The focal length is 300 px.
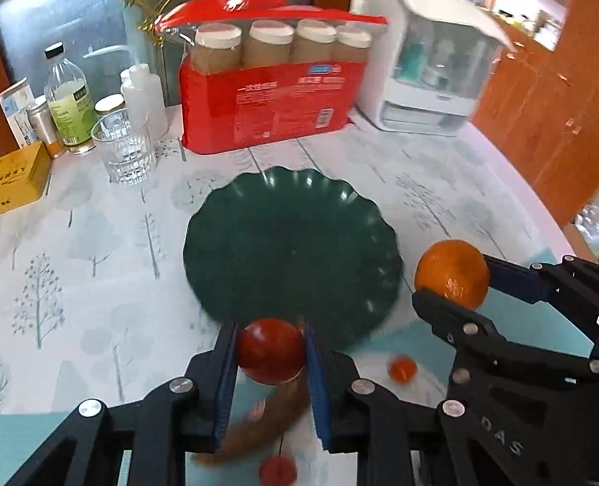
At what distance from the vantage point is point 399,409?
0.223 ft

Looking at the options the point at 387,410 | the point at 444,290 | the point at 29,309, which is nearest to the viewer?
the point at 387,410

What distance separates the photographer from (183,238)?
337 millimetres

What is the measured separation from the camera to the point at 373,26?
1.202 ft

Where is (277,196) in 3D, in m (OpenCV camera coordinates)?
(-0.027, -0.059, 0.379)

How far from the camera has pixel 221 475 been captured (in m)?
0.202

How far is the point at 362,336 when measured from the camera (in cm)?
27.5

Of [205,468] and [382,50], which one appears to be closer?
[205,468]

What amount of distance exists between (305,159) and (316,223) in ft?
0.430

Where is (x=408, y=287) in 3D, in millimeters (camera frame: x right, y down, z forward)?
(133, 52, 347)

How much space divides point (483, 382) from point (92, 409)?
0.124 meters

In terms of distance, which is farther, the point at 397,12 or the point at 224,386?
the point at 397,12

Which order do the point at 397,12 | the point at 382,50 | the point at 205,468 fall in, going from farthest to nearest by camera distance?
the point at 382,50 → the point at 397,12 → the point at 205,468

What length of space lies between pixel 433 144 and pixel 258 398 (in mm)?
552

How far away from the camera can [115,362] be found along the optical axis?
0.241 meters

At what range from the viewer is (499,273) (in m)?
0.149

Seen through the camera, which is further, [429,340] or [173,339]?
[429,340]

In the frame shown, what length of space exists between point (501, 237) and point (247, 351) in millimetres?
490

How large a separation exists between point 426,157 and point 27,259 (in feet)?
2.184

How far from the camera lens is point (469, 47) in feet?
1.332

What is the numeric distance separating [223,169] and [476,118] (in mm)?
2094

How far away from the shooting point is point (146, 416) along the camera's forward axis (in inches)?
2.35

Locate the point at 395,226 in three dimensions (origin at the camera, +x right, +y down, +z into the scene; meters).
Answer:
(0.131, -0.024, 0.399)
